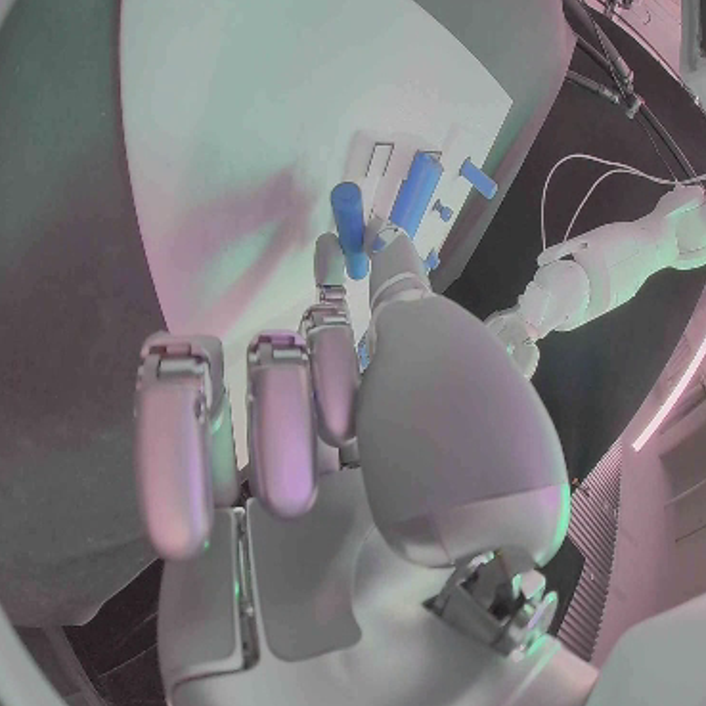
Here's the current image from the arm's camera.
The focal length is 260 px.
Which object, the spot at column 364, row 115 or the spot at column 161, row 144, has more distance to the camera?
the spot at column 364, row 115
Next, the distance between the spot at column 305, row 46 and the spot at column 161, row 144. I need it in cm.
6cm
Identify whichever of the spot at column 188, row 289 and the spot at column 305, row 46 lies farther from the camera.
the spot at column 188, row 289
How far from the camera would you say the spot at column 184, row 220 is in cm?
9cm
